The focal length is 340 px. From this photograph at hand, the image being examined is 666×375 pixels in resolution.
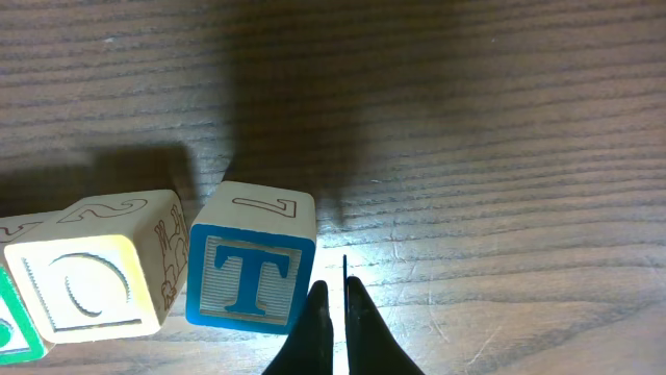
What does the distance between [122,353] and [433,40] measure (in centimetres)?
15.3

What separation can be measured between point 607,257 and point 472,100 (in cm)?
8.3

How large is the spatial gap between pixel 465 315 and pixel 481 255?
0.026 metres

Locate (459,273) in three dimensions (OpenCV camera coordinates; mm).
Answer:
(47, 32, 123)

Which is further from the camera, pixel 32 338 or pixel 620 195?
pixel 620 195

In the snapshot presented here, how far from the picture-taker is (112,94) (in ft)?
0.313

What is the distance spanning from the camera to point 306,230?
8.6 centimetres

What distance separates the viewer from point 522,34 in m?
0.097

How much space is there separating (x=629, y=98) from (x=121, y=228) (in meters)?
0.152

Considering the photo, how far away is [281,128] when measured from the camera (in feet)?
0.334

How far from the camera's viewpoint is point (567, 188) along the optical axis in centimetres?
11.5

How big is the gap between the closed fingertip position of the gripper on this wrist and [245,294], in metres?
0.024

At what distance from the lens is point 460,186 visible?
11.2cm

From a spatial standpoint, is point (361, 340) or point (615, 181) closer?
point (361, 340)

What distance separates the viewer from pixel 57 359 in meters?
0.125

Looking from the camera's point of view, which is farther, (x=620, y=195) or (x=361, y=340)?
(x=620, y=195)

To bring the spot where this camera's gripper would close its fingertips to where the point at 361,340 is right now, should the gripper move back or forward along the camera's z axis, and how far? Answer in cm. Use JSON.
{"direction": "back", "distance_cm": 3.2}

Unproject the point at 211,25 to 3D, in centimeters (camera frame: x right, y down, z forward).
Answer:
(-3.2, -4.4, 9.1)

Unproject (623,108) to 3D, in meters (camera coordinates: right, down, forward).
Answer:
(0.094, -0.025, 0.106)

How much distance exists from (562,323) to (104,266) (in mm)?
161

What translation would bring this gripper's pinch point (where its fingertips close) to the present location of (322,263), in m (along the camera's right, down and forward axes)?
(-0.003, -0.008, 0.023)

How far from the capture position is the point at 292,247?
0.272ft

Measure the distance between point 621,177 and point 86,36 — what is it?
6.76 inches

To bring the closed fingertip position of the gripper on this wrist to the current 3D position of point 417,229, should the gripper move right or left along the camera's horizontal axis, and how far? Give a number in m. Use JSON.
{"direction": "right", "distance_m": 0.030}

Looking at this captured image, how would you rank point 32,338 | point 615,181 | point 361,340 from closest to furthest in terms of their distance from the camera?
point 361,340 → point 32,338 → point 615,181

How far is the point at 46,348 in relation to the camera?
8.6cm

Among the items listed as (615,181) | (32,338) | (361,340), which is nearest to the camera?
(361,340)
